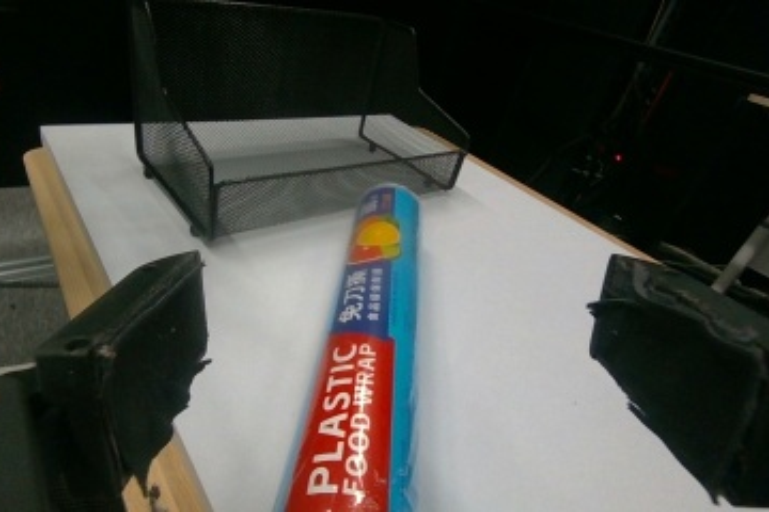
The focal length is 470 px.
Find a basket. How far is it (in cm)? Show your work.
Pixel: (238, 73)
Edge pixels: (135, 119), (451, 119)
Span in pixels = 451 - 135 = 316 px
Physical span ≈ 32.7 cm
Distance from the camera = focal length × physical span / span in pixels = 470 × 32.7 / 316 = 48.6 cm
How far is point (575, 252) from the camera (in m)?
0.50
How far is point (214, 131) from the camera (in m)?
0.54
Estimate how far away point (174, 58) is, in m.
0.44
